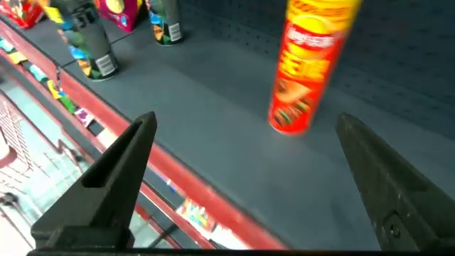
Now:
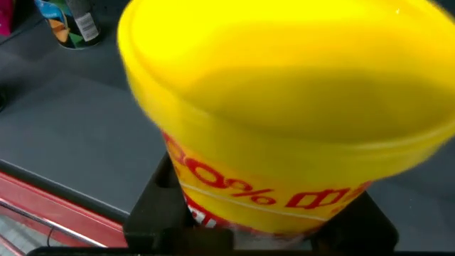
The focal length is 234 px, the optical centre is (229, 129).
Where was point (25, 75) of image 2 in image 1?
[132, 57]
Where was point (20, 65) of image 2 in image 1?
[131, 51]
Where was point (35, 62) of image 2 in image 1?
[139, 51]
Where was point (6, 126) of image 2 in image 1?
[116, 84]
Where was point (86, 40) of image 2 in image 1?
[172, 40]
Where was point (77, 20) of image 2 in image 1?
[170, 27]
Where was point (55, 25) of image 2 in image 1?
[156, 29]
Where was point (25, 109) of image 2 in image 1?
[128, 76]
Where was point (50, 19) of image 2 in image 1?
[154, 25]
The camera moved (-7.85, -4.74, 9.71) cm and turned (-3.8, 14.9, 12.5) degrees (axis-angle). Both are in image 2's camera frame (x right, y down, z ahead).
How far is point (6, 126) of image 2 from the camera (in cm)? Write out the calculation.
In image 1: (116, 84)
Lens distortion: small
With the camera's turn undone = (116, 84) rotated by (3.8, -14.9, -12.5) degrees = (15, 96)
Disparity in y = 96 − 126 = -30 px
Pixels from centre = 96 − 129 = -33 px
Depth = (focal length × move down − pixels from centre × move ahead) / disparity = (234 × (-4.74) − (-33) × 9.71) / (-30) = (-1109.16 − (-320.43)) / (-30) = -788.73 / (-30) = 26.3 cm
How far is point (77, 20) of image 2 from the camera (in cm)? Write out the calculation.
In image 1: (170, 27)
Lens distortion: small
With the camera's turn undone = (170, 27) rotated by (3.8, -14.9, -12.5) degrees = (69, 19)
Disparity in x = 69 − 77 = -8 px, too small to triangulate
Depth ≈ 32.1 cm
